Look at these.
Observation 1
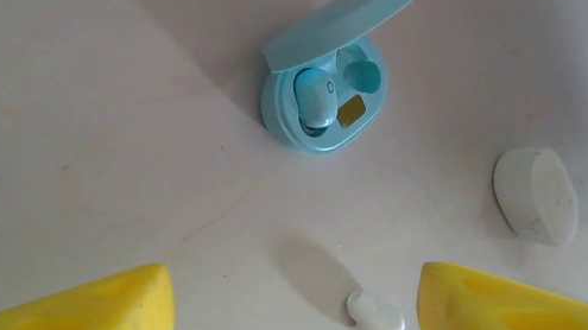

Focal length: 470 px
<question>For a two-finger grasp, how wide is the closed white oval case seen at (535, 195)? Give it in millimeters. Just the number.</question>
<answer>47</answer>
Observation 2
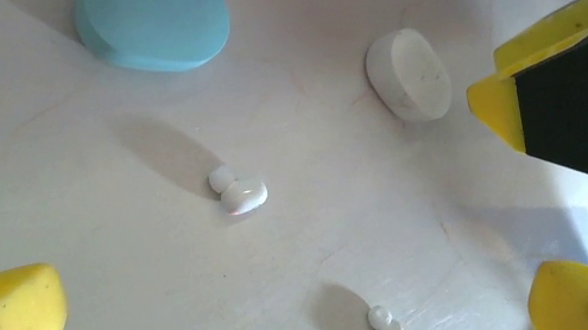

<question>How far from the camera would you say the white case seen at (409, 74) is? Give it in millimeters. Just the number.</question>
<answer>264</answer>
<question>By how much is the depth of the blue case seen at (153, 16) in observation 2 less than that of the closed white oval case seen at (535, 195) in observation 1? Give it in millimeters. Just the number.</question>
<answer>65</answer>
